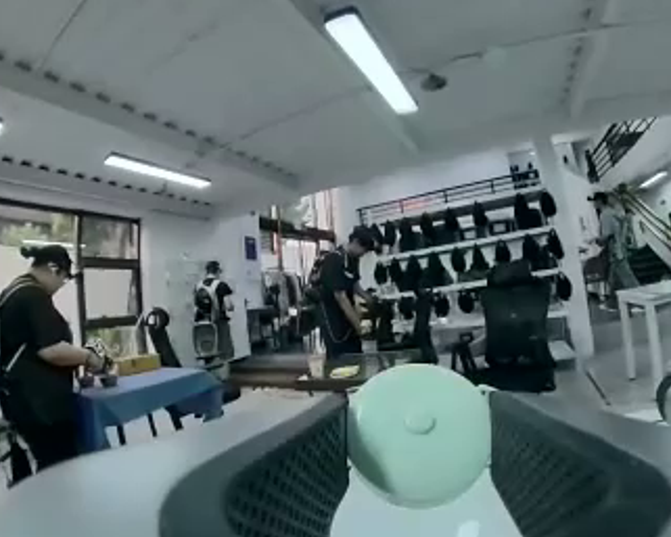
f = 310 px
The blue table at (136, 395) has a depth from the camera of 1.55 m.
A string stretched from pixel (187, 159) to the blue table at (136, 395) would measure 2.80 m.
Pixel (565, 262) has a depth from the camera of 2.67 m.
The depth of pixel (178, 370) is 1.99 m.
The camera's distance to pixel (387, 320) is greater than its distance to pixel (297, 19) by 1.81 m.
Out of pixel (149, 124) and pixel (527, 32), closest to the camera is pixel (527, 32).
